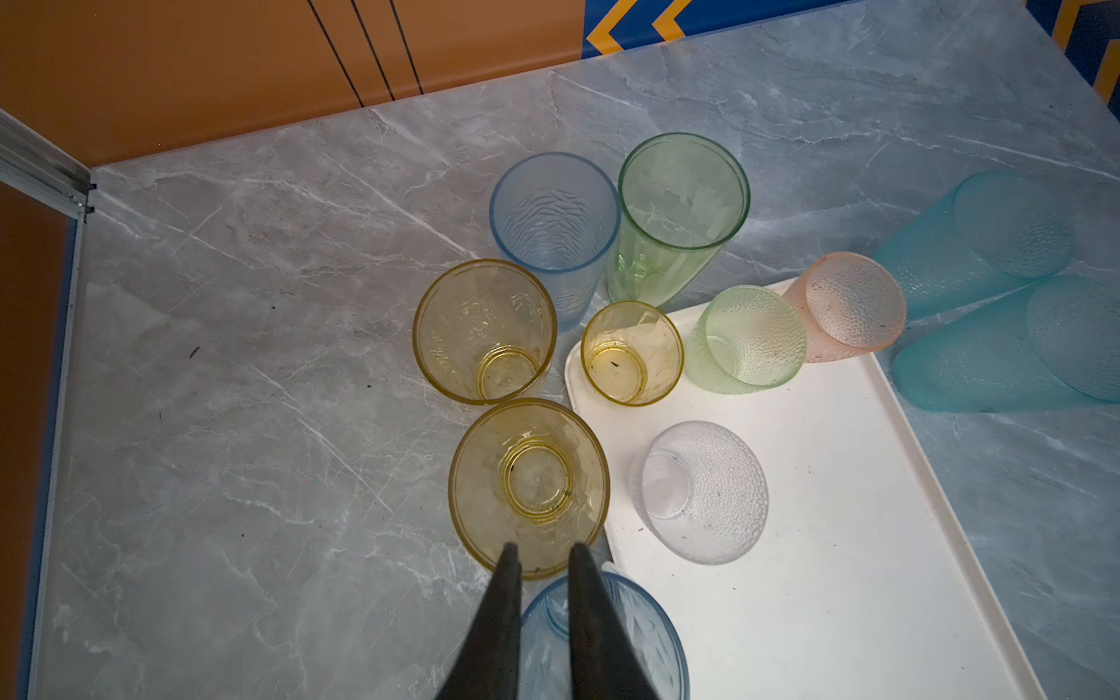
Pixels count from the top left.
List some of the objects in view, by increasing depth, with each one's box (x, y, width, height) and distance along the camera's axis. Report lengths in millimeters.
1. clear blue cup: [873, 171, 201, 149], 269 mm
2. white tray: [565, 344, 480, 356], 308 mm
3. yellow glass cup: [581, 301, 103, 106], 352 mm

